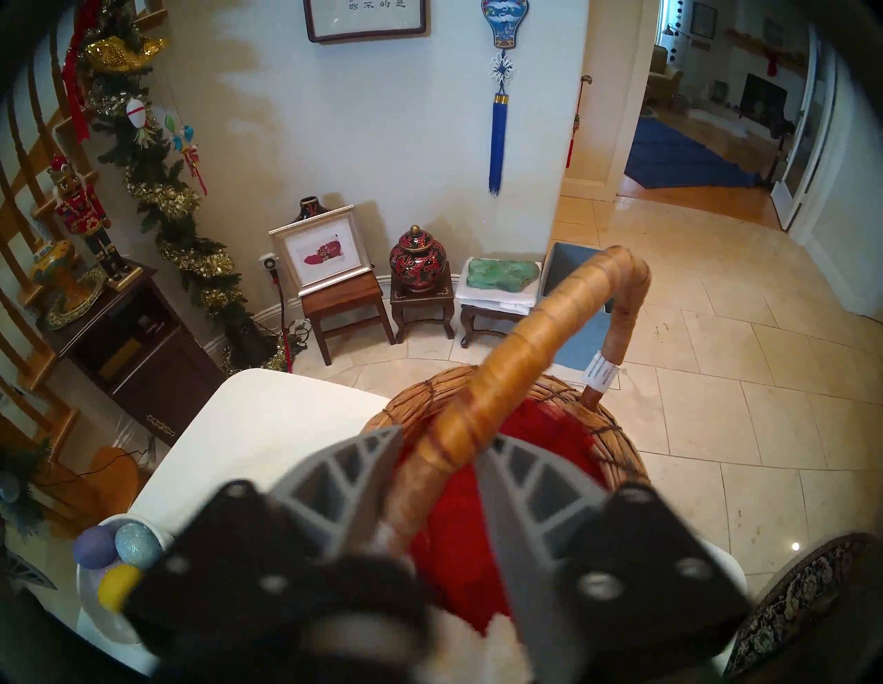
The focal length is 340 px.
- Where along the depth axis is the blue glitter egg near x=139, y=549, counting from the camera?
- 24.2 centimetres.
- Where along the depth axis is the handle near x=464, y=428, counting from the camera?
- 9.5 centimetres.
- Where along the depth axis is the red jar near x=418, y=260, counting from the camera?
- 120.7 centimetres.
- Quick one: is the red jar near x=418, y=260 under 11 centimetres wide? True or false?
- False.
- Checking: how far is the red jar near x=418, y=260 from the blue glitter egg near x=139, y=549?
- 109.8 centimetres.
